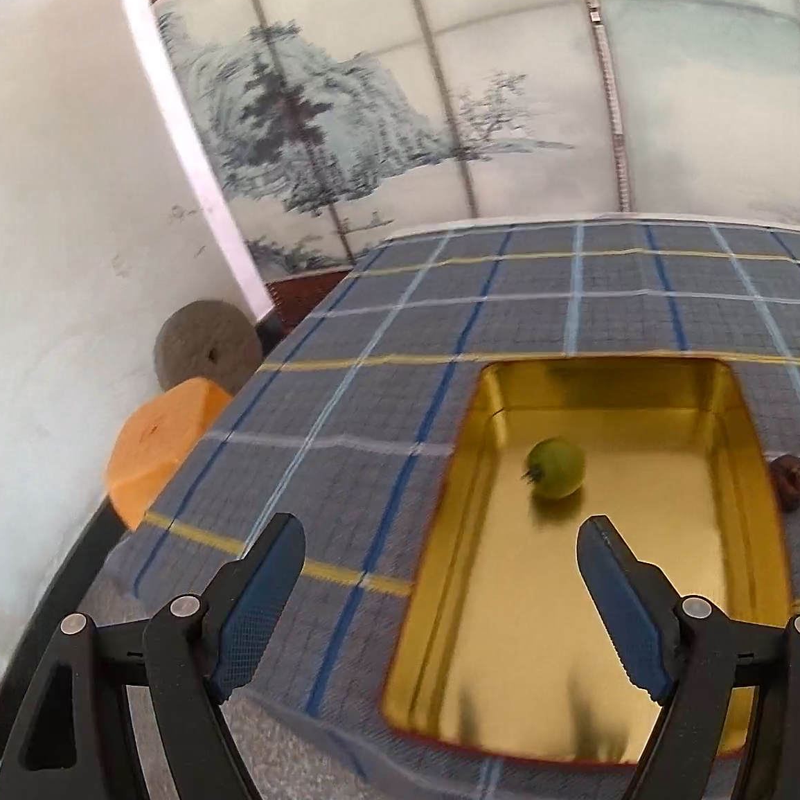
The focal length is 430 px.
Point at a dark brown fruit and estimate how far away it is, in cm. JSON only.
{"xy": [792, 481], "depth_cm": 18.6}
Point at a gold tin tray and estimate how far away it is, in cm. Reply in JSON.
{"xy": [504, 662], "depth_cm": 18.6}
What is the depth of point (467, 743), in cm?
15.8
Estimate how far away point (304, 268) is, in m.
1.531
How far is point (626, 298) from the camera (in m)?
0.392
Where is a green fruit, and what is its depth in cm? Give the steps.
Location: (554, 465)
Edge pixels: (554, 438), (554, 499)
Span in the image = 499 - 438 = 61 px
Real span: about 3.6 cm
Distance from the camera = focal length * real span / span in the image = 430 * 3.6 / 61 = 25.4 cm
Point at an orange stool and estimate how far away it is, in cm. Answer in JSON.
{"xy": [158, 437], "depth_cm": 72.4}
